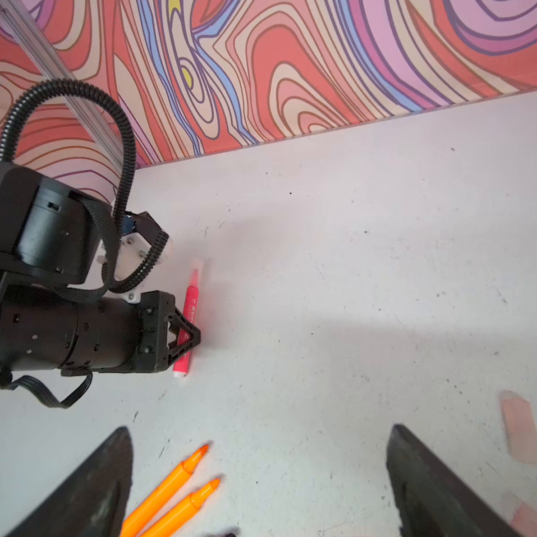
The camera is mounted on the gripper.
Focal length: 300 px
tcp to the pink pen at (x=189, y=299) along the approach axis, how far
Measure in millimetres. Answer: About 283 mm
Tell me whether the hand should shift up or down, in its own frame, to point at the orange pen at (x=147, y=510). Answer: Down
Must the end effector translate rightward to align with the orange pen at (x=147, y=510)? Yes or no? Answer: No
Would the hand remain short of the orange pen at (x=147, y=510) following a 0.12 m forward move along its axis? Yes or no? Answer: No
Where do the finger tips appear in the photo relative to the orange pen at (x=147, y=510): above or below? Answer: Above
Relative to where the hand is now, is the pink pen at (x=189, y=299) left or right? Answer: Left
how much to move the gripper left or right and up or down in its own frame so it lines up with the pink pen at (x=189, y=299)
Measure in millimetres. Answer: 94 mm left, 126 mm down
